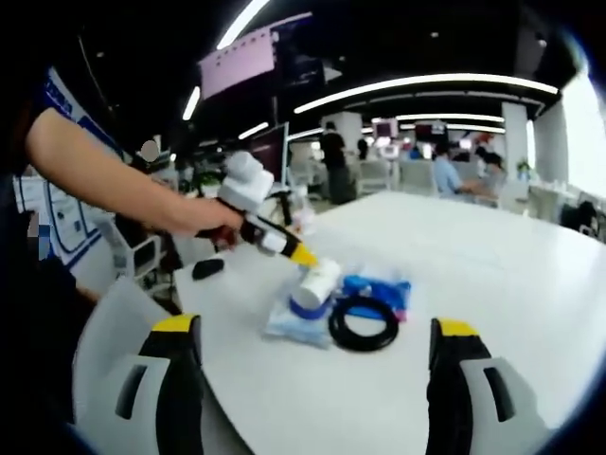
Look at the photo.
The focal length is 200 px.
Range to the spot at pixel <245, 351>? 256 mm
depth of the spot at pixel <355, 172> 3263 mm
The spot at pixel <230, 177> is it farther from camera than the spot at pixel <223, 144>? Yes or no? no
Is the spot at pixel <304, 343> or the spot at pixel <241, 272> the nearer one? the spot at pixel <304, 343>
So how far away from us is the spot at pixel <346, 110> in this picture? 4704 mm
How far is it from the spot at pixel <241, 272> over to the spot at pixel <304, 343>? 282 mm
